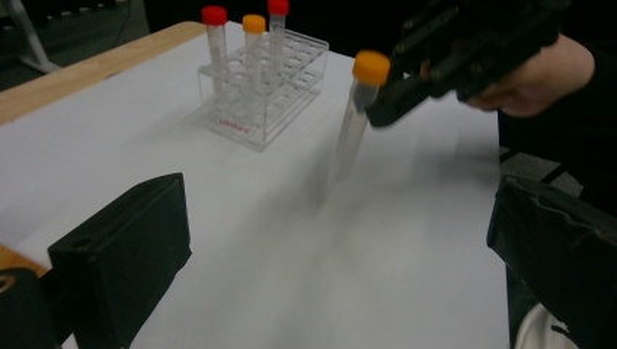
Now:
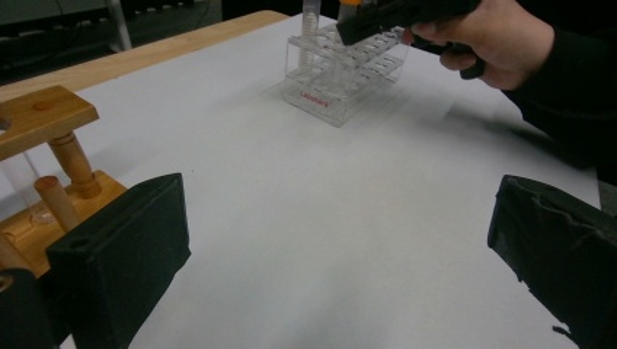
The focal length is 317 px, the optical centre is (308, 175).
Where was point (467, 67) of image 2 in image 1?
moved
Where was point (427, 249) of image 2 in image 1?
[348, 271]
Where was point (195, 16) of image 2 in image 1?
[120, 19]
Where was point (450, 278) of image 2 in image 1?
[369, 297]
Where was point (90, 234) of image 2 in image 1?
on the gripper
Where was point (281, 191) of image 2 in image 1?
[203, 231]
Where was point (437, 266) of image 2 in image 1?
[357, 287]
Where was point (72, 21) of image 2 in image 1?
out of view
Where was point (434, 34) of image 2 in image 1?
moved
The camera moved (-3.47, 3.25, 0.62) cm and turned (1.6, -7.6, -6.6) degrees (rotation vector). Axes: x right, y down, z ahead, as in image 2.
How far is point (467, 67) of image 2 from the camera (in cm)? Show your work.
Match in image 1: it moved, so can't triangulate
Depth ≈ 31.7 cm
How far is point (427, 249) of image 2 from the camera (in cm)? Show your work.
Match in image 1: (348, 271)
Lens distortion: small
Corrected for the turn = (348, 271) rotated by (-1.6, 7.6, 6.6) degrees = (380, 290)
Disparity in x = 380 - 427 = -47 px
Pixels from centre = 380 - 308 = 72 px
Depth = (focal length · move right - pixels from centre · move ahead) / disparity = (317 · (-3.47) - 72 · 0.62) / (-47) = (-1099.99 - 44.64) / (-47) = -1144.63 / (-47) = 24.4 cm
